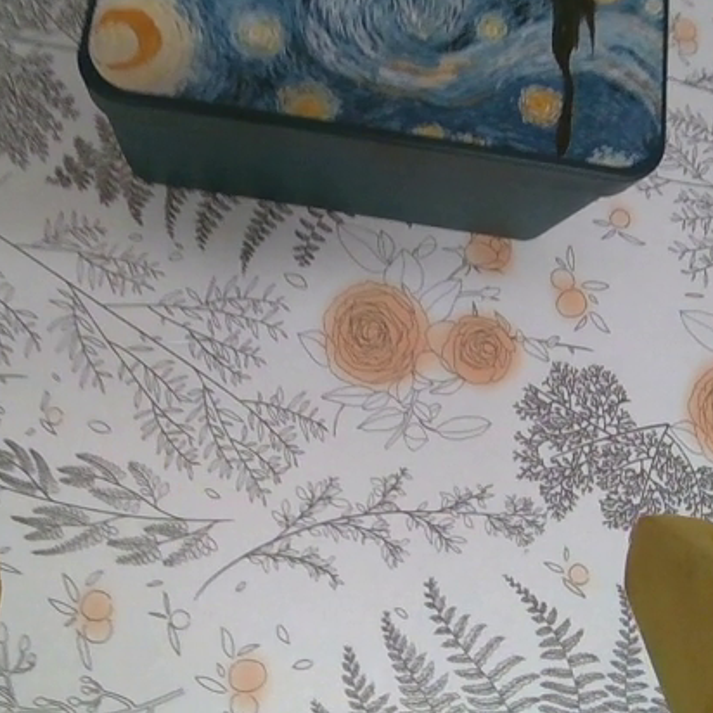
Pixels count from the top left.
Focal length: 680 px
What move in the gripper's own frame would carry the fingertips to the blue swirl-painted box at column 440, row 56?
Answer:
right 3.9 centimeters, then up 5.1 centimeters, then forward 14.0 centimeters
lateral offset of the table cover at column 286, row 459 from the gripper fingers?
Answer:
left 0.7 centimeters
Tell me how much farther the gripper must advance to line up with the table cover at column 286, row 459.
Answer:
12.9 centimeters
